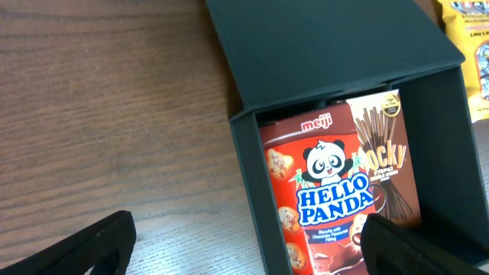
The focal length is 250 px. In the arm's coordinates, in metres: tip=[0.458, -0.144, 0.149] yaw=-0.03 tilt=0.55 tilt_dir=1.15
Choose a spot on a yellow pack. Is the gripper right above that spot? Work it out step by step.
Yellow pack: pixel (466, 14)
Spot straight below the gripper: (209, 178)
Gap right in the image ≈ 0.296 m
Gap up in the image ≈ 0.193 m
Image right, in the arm's axes = (cos(yaw), sin(yaw)) = (cos(-0.03), sin(-0.03)) = (1.000, -0.030)
Image up, in the arm's axes = (-sin(yaw), cos(yaw)) = (0.030, 1.000)
Move = gap right * image right + gap up * image up = 0.296 * (1.000, -0.030) + 0.193 * (0.030, 1.000) = (0.302, 0.184) m
New position = tip + move = (0.458, -0.144) + (0.302, 0.184) = (0.760, 0.040) m
Length of the move = sqrt(0.302^2 + 0.184^2) = 0.354 m
Lined up (within 0.02 m)? 0.354 >= 0.02, so no
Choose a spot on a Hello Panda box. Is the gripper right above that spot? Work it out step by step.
Hello Panda box: pixel (338, 160)
Spot straight below the gripper: (209, 178)
Gap right in the image ≈ 0.084 m
Gap up in the image ≈ 0.023 m
Image right, in the arm's axes = (cos(yaw), sin(yaw)) = (cos(-0.03), sin(-0.03)) = (1.000, -0.030)
Image up, in the arm's axes = (-sin(yaw), cos(yaw)) = (0.030, 1.000)
Move = gap right * image right + gap up * image up = 0.084 * (1.000, -0.030) + 0.023 * (0.030, 1.000) = (0.085, 0.020) m
New position = tip + move = (0.458, -0.144) + (0.085, 0.020) = (0.543, -0.124) m
Length of the move = sqrt(0.085^2 + 0.020^2) = 0.087 m
Lined up (within 0.02 m)? 0.087 >= 0.02, so no
